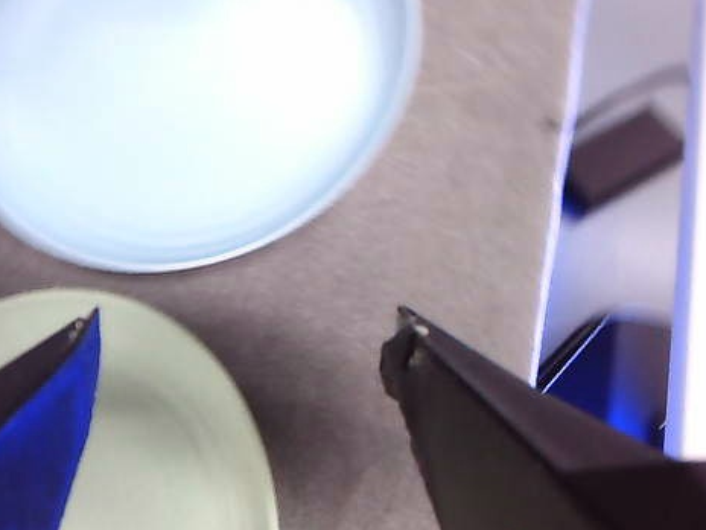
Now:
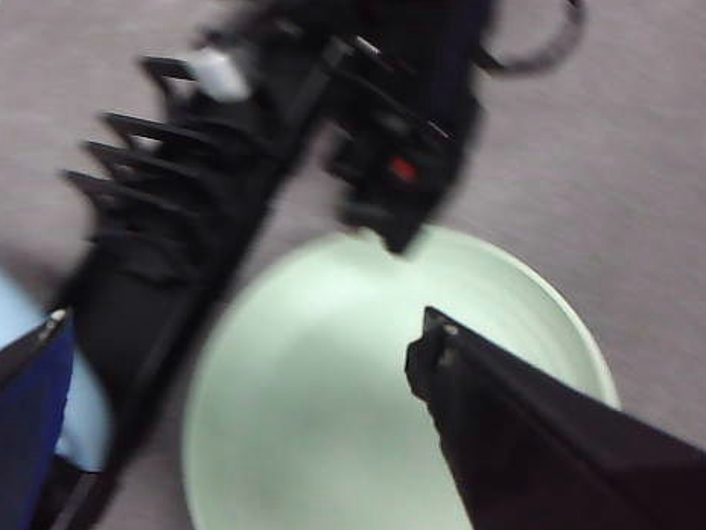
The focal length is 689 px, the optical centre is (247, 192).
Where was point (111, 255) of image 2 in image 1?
out of view
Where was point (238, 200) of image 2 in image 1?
out of view
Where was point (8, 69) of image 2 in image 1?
out of view
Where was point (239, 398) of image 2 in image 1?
out of view
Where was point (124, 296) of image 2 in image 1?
out of view
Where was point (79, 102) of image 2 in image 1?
out of view
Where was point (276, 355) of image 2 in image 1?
out of view
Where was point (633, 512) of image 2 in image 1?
on the gripper
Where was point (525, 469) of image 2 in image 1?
on the gripper
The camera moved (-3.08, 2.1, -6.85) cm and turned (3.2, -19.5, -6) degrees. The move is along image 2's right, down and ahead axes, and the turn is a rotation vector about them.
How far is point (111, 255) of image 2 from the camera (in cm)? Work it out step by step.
Match in image 1: out of view, so can't triangulate
Depth by eye ≈ 47.4 cm
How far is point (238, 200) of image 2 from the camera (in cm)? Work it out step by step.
Match in image 1: out of view, so can't triangulate
Depth by eye ≈ 42.7 cm
